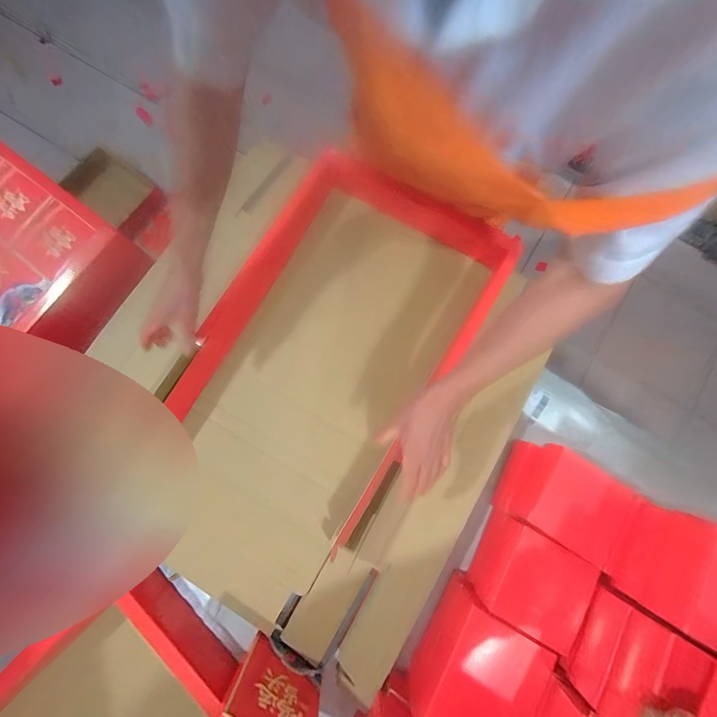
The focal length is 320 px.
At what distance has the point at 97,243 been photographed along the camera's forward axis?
650mm

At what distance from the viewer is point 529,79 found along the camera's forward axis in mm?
201

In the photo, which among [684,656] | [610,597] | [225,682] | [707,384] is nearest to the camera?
[684,656]

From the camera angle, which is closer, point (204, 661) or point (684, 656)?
point (684, 656)

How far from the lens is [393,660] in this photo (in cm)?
48.1

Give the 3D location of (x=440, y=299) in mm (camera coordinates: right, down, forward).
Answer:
(152, -110, 600)

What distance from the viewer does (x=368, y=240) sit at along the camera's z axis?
2.002 feet

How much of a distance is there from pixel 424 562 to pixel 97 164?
1.327 metres

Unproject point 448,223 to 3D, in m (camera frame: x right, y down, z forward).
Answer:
(0.158, -0.237, 0.568)

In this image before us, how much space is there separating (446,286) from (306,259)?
26.9cm

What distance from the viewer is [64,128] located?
2.645ft

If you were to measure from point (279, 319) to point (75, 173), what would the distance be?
75.8 cm

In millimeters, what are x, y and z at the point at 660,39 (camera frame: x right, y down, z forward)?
(146, -154, 156)

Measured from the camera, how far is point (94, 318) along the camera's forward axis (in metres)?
0.668

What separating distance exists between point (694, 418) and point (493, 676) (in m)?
1.547

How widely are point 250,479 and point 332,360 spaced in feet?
0.855

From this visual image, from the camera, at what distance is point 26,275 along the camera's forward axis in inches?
25.44

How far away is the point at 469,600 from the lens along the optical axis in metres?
0.455

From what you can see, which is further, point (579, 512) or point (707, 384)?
point (707, 384)

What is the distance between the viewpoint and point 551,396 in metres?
0.606

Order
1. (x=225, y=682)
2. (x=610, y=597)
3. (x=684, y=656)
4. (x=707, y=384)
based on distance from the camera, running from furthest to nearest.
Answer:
(x=707, y=384)
(x=225, y=682)
(x=610, y=597)
(x=684, y=656)

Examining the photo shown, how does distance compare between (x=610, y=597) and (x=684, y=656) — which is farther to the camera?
(x=610, y=597)

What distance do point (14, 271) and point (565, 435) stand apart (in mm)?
1077
